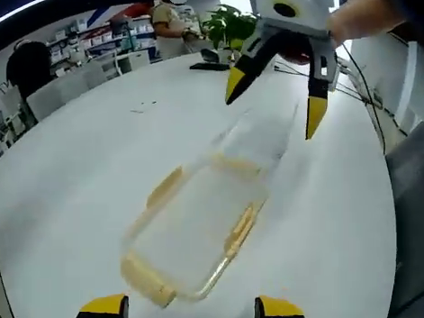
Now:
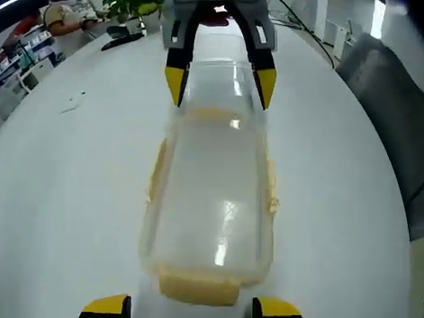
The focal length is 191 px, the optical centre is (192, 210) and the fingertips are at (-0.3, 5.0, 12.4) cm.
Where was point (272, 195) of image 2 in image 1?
[236, 242]
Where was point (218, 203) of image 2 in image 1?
[197, 233]
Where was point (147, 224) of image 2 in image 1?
[137, 223]
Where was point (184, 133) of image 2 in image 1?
[204, 171]
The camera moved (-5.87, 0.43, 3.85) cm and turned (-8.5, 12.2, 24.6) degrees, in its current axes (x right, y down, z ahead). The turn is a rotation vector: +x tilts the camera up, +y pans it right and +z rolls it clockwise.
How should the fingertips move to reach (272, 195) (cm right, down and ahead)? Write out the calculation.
In image 1: (236, 242)
Lens distortion: small
With the camera's turn undone = (236, 242) rotated by (8.5, -12.2, -24.6) degrees = (199, 202)
Disparity in x = 199 - 272 = -73 px
Pixels from centre = 199 - 192 = 7 px
Depth = (focal length × move right - pixels from centre × move ahead) / disparity = (191 × (-5.87) - 7 × 3.85) / (-73) = (-1121.17 - 26.95) / (-73) = -1148.12 / (-73) = 15.7 cm
Right of the camera ≈ 7.1 cm
Down from the camera ≈ -1.3 cm
From the fingertips = (right, down, depth) - fingertips = (7.1, -1.3, 15.7) - (-0.3, 5.0, 12.4) = (7.4, -6.3, 3.3) cm
Between the fingers? no
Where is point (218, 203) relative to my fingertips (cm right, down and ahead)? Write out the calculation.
In image 1: (197, 233)
Lens distortion: small
With the camera's turn undone = (197, 233) rotated by (8.5, -12.2, -24.6) degrees = (160, 210)
Disparity in x = 160 - 218 = -58 px
Pixels from centre = 160 - 192 = -32 px
Depth = (focal length × move right - pixels from centre × move ahead) / disparity = (191 × (-5.87) - (-32) × 3.85) / (-58) = (-1121.17 - (-123.2)) / (-58) = -997.97 / (-58) = 17.2 cm
Right of the camera = (x - centre x) × depth / focal length = (218 - 192) × 17.2 / 191 = 2.3 cm
Down from the camera = (y - centre y) × depth / focal length = (203 - 210) × 17.2 / 191 = -0.6 cm
From the fingertips = (right, down, depth) - fingertips = (2.3, -0.6, 17.2) - (-0.3, 5.0, 12.4) = (2.6, -5.6, 4.8) cm
Between the fingers? no
